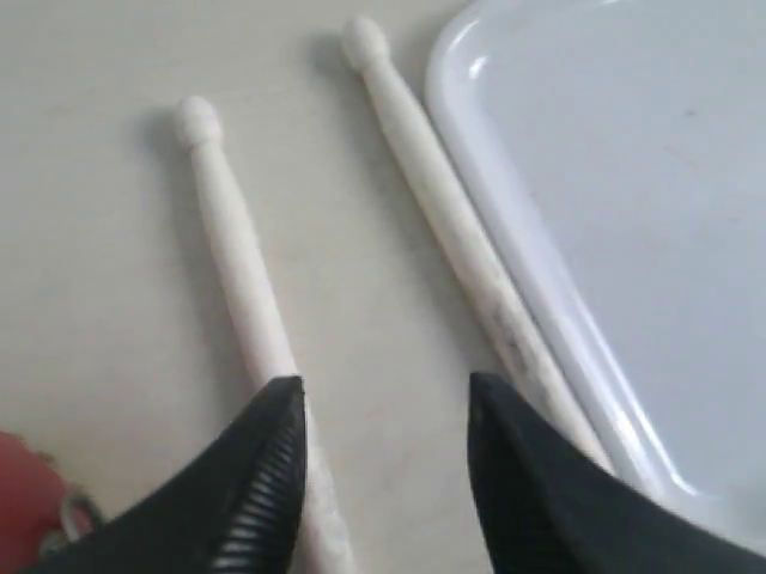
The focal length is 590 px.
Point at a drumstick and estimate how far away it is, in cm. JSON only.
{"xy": [522, 349], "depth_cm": 18.0}
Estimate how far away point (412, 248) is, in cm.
18.9
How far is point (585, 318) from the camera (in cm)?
18.8
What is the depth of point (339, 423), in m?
0.177
